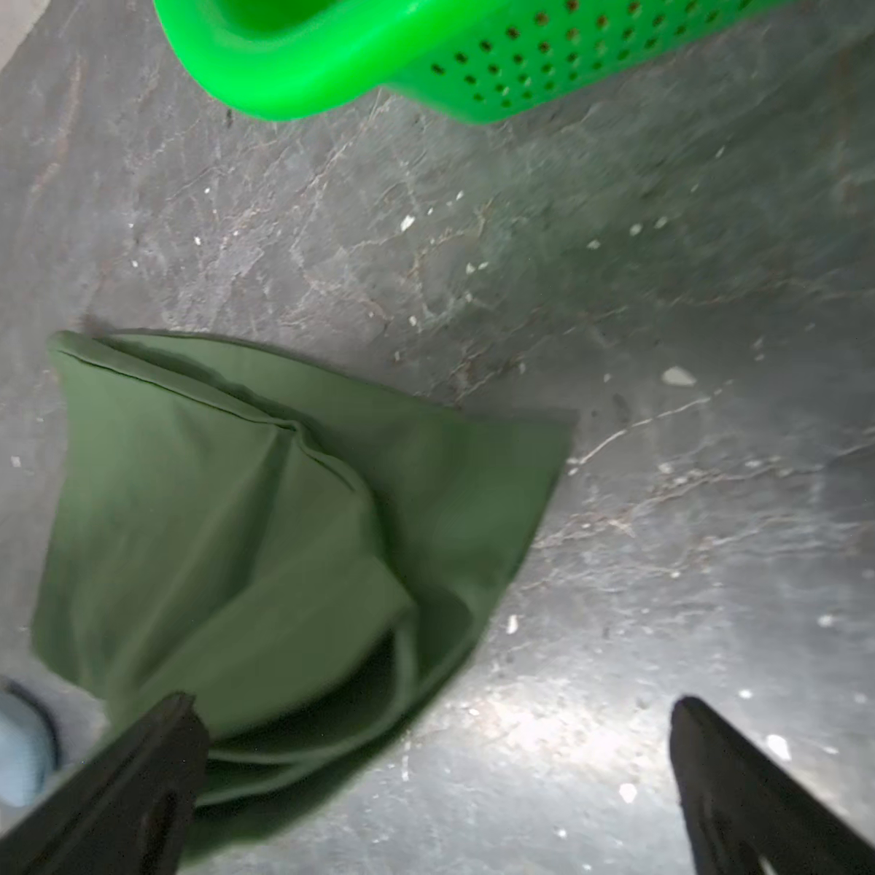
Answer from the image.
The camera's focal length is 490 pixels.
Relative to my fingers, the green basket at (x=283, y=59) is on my left.
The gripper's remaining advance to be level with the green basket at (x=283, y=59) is 0.069 meters.
